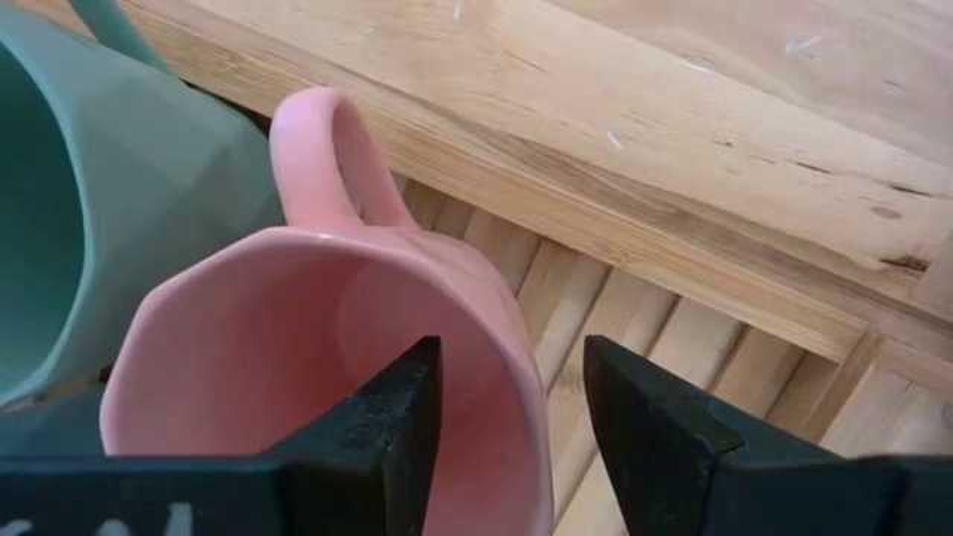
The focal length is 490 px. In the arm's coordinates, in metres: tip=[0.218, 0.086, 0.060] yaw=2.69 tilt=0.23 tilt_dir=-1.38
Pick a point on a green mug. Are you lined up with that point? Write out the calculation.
Green mug: at (137, 183)
Where the gripper would land: (530, 286)
Offset right in the picture ≈ -0.074 m
Offset up in the picture ≈ 0.038 m
Picture right, in the arm's axes = (cos(yaw), sin(yaw)) = (cos(2.69), sin(2.69)) = (-0.900, 0.436)
Picture up, in the arm's axes = (-sin(yaw), cos(yaw)) = (-0.436, -0.900)
Move = offset right × picture right + offset up × picture up = -0.074 × (-0.900, 0.436) + 0.038 × (-0.436, -0.900) = (0.050, -0.066) m
Target = tip + move = (0.218, 0.086) + (0.050, -0.066) = (0.268, 0.020) m
Distance to move = √(0.050² + (-0.066)²) = 0.083 m
Lined up (within 0.02 m)? 0.083 ≥ 0.02, so no
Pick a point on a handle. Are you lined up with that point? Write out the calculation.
Handle: at (100, 24)
Where the gripper would land: (530, 286)
Offset right in the picture ≈ -0.114 m
Offset up in the picture ≈ 0.080 m
Picture right, in the arm's axes = (cos(yaw), sin(yaw)) = (cos(2.69), sin(2.69)) = (-0.900, 0.436)
Picture up, in the arm's axes = (-sin(yaw), cos(yaw)) = (-0.436, -0.900)
Move = offset right × picture right + offset up × picture up = -0.114 × (-0.900, 0.436) + 0.080 × (-0.436, -0.900) = (0.068, -0.122) m
Target = tip + move = (0.218, 0.086) + (0.068, -0.122) = (0.286, -0.036) m
Distance to move = √(0.068² + (-0.122)²) = 0.140 m
Lined up (within 0.02 m)? 0.140 ≥ 0.02, so no
